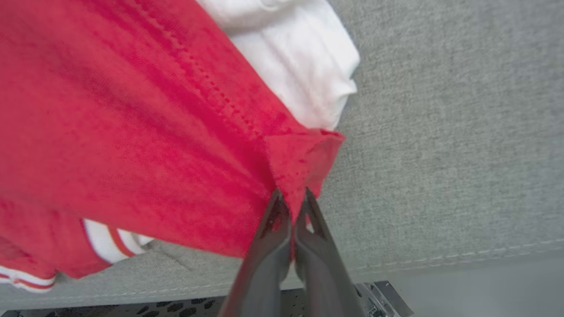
<question>Which sits further from the lens, the surface at (416, 241) or the surface at (184, 20)?</question>
<answer>surface at (416, 241)</answer>
<question>How far back from the lens is the surface at (396, 262) in inches?</question>
<answer>5.2</answer>
<question>Let me check the distance from the surface at (152, 15) to the surface at (444, 177). I need it in inches.</question>
<answer>5.1</answer>
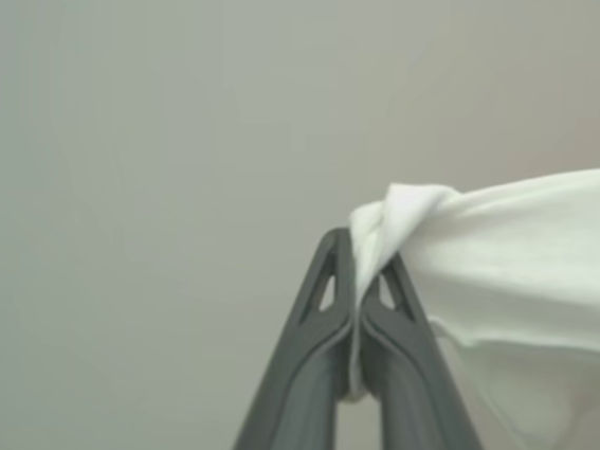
<question>Which sits further from the lens, the pale wall at (189, 59) or the surface at (543, 254)?</question>
<answer>pale wall at (189, 59)</answer>
<question>How far back from the lens is the surface at (294, 201) in inches?</question>
<answer>16.0</answer>
<question>Let me check the distance from the surface at (488, 74) to the pale wall at (189, 59). I need it in inches.</question>
<answer>8.7</answer>
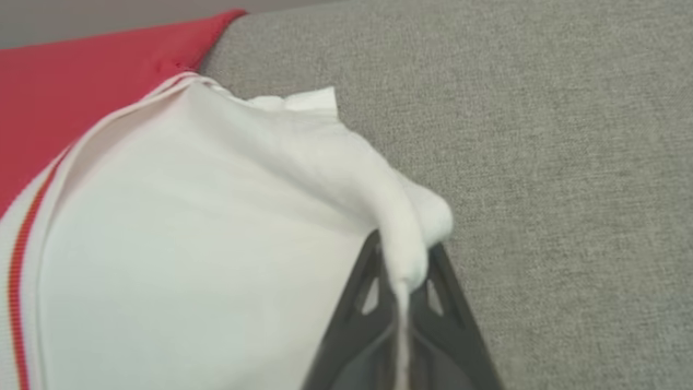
<question>Which sits further from the lens, the surface at (572, 48) or the surface at (163, 354)?</question>
<answer>surface at (572, 48)</answer>
<question>How far back from the lens is the surface at (386, 104) in inches?</question>
<answer>8.1</answer>
<question>Let me check the distance from the surface at (163, 354) to the surface at (386, 104). I need it in inches.</question>
<answer>4.7</answer>
